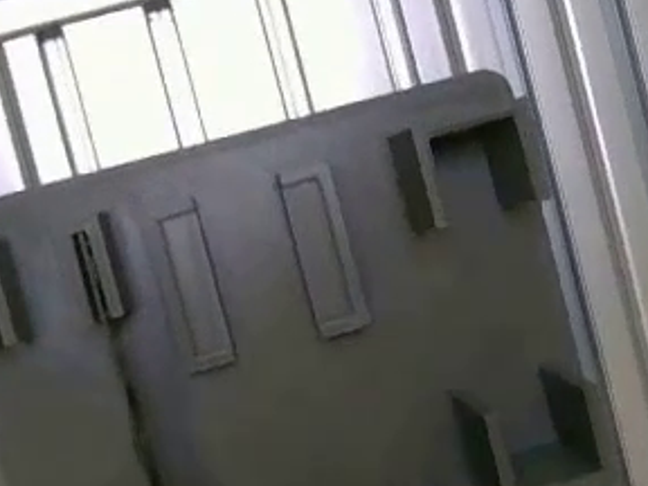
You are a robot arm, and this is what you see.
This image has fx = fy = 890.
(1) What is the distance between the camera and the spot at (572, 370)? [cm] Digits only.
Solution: 32.5
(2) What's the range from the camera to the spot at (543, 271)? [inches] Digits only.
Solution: 12.7
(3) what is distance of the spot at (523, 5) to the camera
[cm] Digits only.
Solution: 32.8
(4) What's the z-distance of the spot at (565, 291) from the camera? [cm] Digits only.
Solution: 33.7
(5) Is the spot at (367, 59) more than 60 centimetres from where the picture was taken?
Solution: no
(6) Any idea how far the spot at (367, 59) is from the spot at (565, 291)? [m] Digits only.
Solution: 0.112
